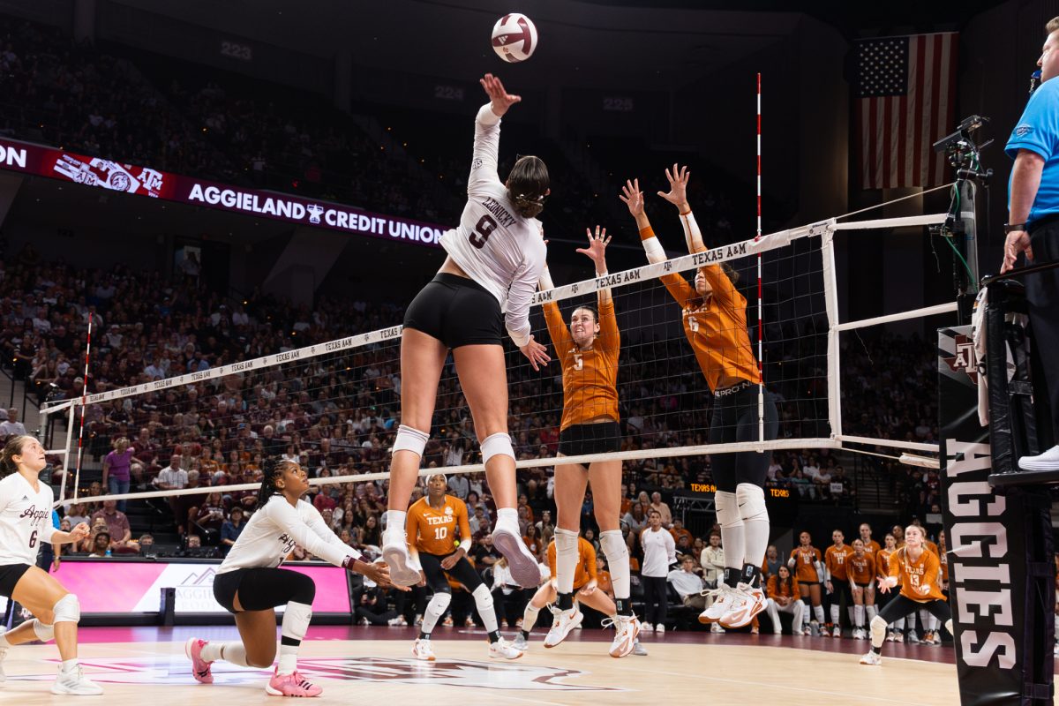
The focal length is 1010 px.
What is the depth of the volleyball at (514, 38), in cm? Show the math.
Endpoints: (514, 12), (514, 63)
Physical size ~ 26.3 cm
Size in pixels = 63 - 12 = 51 px
Depth = focal length * physical size / size in pixels = 1010 * 26.3 / 51 = 520.8 cm
